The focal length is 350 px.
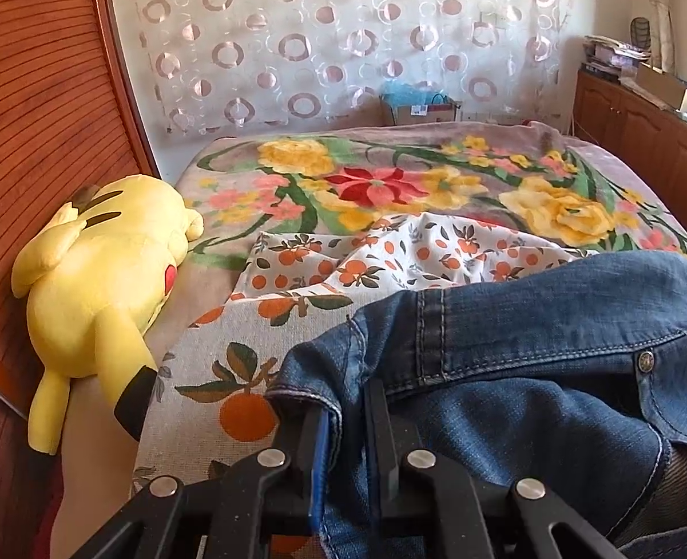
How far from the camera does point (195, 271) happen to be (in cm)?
51.5

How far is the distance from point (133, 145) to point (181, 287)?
534 millimetres

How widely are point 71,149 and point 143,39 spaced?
1.22m

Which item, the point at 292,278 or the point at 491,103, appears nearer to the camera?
the point at 292,278

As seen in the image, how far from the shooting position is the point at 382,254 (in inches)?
19.73

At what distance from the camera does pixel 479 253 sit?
0.57 metres

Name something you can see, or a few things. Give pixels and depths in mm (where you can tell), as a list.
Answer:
- orange-print sheet [227, 357]: 164 mm
- metal rivet [645, 361]
- floral blanket [416, 179]: 821 mm
- yellow plush toy [101, 294]: 340 mm

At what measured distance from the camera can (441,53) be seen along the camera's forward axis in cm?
143.2

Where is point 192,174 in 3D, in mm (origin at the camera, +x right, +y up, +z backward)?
(-395, 279, -847)

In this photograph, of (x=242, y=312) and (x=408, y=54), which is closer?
(x=242, y=312)

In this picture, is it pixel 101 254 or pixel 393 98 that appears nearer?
pixel 101 254

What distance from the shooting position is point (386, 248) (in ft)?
1.69

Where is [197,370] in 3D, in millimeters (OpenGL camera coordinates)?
(-72, -43, -159)

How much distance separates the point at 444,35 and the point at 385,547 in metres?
1.86

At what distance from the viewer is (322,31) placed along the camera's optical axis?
1333 millimetres

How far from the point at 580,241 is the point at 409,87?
1257 mm

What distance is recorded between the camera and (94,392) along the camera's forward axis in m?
0.36

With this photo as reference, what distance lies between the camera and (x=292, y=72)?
4.778 ft
